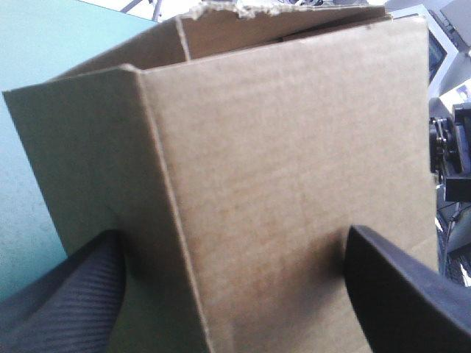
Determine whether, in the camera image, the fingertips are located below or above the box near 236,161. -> Below.
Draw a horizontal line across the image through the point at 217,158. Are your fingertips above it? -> No.
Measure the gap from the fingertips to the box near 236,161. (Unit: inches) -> 1.5 inches.
